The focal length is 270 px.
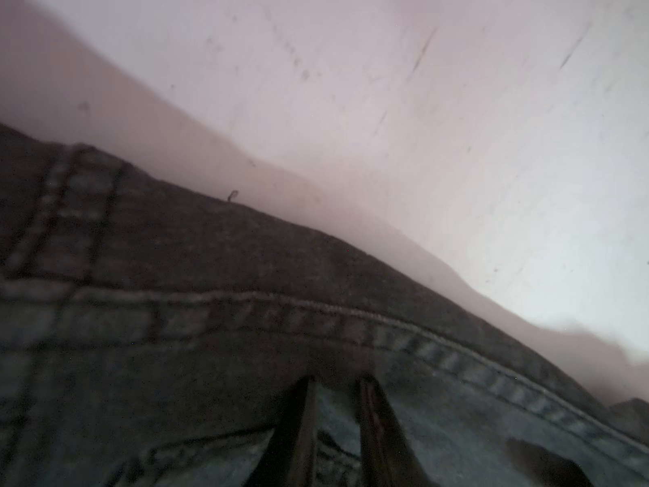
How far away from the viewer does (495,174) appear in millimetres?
91

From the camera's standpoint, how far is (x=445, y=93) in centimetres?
8.3

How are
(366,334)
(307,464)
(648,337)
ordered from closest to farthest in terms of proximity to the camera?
(307,464)
(366,334)
(648,337)

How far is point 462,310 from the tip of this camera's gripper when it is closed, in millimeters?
55

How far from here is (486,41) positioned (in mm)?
80

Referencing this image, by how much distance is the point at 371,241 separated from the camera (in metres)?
0.093

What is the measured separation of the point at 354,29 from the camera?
3.01 inches

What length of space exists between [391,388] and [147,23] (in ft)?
0.418

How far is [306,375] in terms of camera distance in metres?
0.087

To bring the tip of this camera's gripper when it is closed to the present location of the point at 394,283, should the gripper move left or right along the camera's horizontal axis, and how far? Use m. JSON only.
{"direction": "right", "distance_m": 0.020}

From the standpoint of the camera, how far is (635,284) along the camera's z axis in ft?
0.354

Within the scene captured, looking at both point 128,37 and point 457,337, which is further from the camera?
point 457,337

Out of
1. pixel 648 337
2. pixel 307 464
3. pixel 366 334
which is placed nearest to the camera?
pixel 307 464

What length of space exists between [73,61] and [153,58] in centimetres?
2.0

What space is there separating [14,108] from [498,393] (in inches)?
6.93

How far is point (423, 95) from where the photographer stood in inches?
3.25

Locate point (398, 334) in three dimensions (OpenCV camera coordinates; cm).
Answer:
(2.5, 2.8, 9.0)

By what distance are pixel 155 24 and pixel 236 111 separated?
2.7 centimetres

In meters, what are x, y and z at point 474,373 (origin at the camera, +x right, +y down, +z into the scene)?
(0.056, 0.045, 0.099)

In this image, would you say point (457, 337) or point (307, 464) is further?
point (457, 337)

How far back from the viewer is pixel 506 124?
87mm

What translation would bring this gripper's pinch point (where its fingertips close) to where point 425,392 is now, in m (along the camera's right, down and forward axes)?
(0.034, 0.003, 0.005)

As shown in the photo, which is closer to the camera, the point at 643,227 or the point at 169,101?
the point at 169,101

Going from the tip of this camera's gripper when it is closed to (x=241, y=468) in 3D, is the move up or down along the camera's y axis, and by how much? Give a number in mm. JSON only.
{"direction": "down", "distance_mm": 18}

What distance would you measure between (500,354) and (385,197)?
0.071 meters

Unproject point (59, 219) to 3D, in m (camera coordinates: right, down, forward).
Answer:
(-0.059, -0.005, 0.063)

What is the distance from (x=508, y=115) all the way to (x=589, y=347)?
0.336 feet
